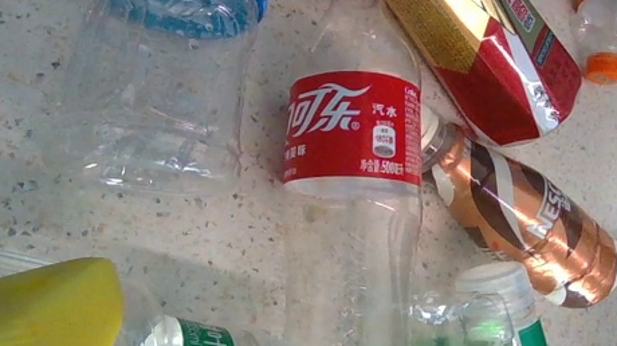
Prompt: Would the blue-labelled bottle at (122, 118) be on the right or left hand side of a person facing the camera head-on?
A: left
B: right
Response: B

Prompt: After a horizontal flip of the image, would the copper-wrapped bottle at (507, 205) sit on the left side of the blue-labelled bottle at (122, 118)?
A: yes
B: no
Response: A

Prompt: Would a line sliding down from the top of the photo reach the blue-labelled bottle at (122, 118) before the copper-wrapped bottle at (507, 205)?
A: no
B: yes
Response: B

Prompt: If this photo were rotated 180 degrees, which would then sit nearer the bottom edge, the copper-wrapped bottle at (507, 205) or the blue-labelled bottle at (122, 118)?
A: the blue-labelled bottle
B: the copper-wrapped bottle
Response: A

Prompt: Suppose you list the objects from nearest to farthest relative to the camera. Is the blue-labelled bottle at (122, 118) listed earlier than the copper-wrapped bottle at (507, 205)?
A: yes
B: no
Response: A

